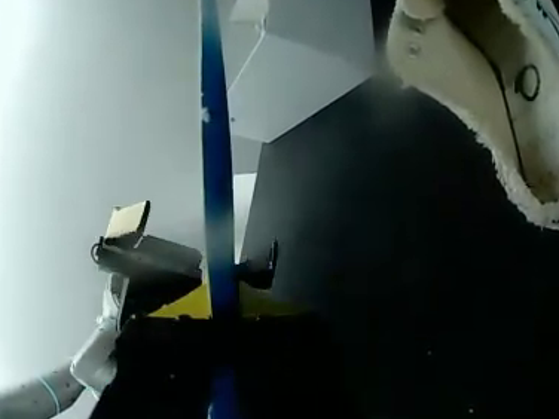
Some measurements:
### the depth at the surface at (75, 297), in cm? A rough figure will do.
126 centimetres

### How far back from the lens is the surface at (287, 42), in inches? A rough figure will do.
12 inches

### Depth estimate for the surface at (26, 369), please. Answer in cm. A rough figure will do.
116 centimetres

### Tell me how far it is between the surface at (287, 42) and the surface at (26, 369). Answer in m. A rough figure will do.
1.98 metres

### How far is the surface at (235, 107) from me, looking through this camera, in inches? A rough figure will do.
19 inches

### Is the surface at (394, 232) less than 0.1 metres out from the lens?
no

